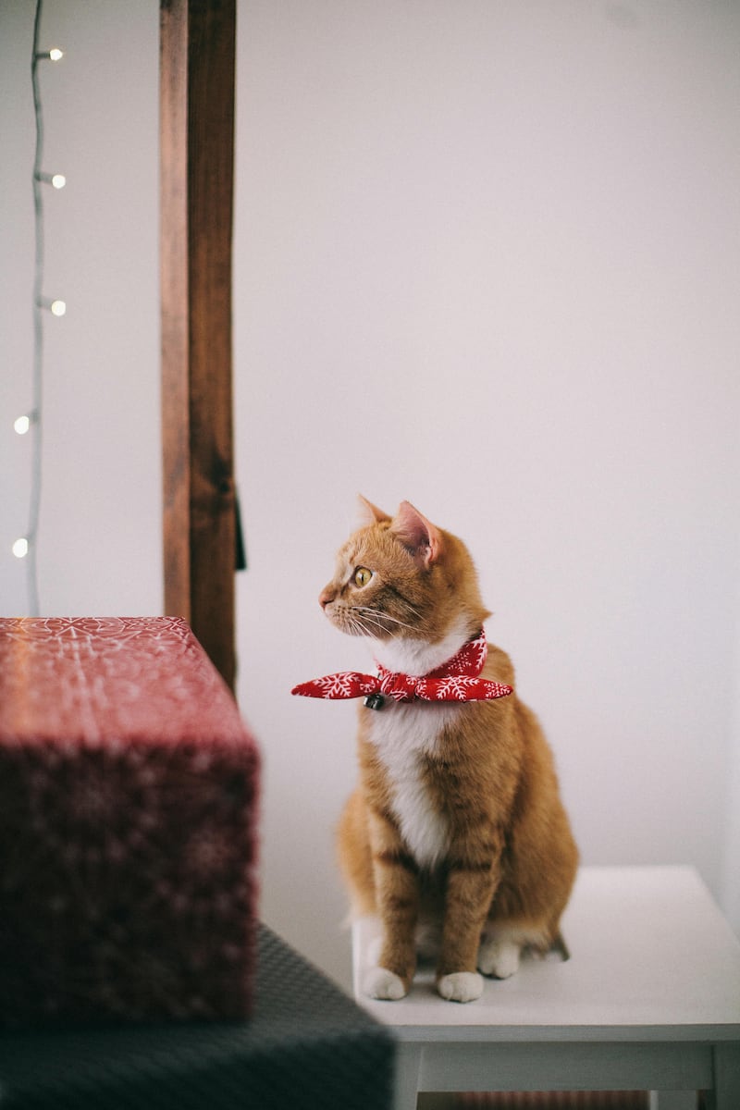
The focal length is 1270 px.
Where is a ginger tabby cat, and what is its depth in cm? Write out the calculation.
Pixel: (443, 773)
Endpoints: (402, 503), (478, 995)
Size in pixels = √((478 − 402)² + (995 − 503)²) = 498 px
Actual size ≈ 39.5 cm
Depth = focal length × actual size / size in pixels = 1270 × 39.5 / 498 = 100.7 cm
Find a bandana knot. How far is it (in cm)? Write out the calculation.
Pixel: (413, 684)
Endpoints: (290, 692), (512, 687)
Size in pixels = √((512 − 290)² + (692 − 687)²) = 222 px
Actual size ≈ 17.1 cm
Depth = focal length × actual size / size in pixels = 1270 × 17.1 / 222 = 97.8 cm
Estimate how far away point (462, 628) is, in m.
1.002
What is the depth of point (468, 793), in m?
0.976
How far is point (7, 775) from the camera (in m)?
0.529
